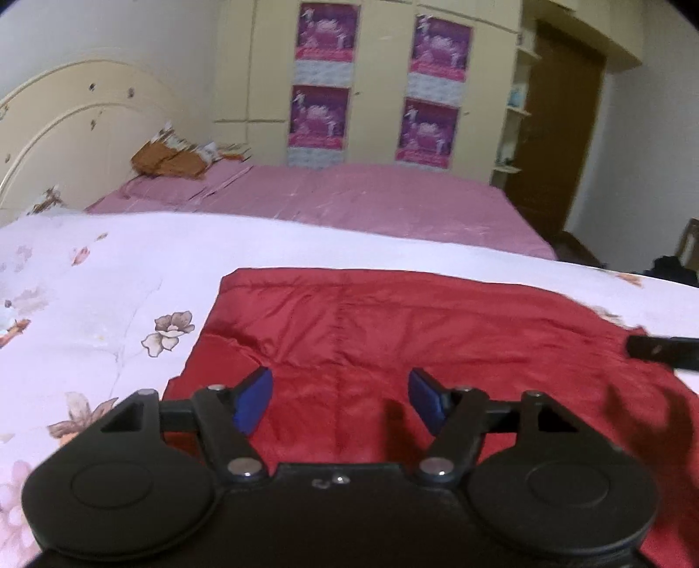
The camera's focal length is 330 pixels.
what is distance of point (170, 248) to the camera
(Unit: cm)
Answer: approx. 33 centimeters
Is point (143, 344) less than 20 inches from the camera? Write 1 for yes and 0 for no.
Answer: 1
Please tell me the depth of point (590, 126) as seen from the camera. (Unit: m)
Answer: approx. 2.03 meters
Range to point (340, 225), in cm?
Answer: approx. 101 centimeters
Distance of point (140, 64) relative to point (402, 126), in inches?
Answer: approx. 64 inches
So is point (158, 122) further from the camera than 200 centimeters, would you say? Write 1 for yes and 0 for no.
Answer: 0
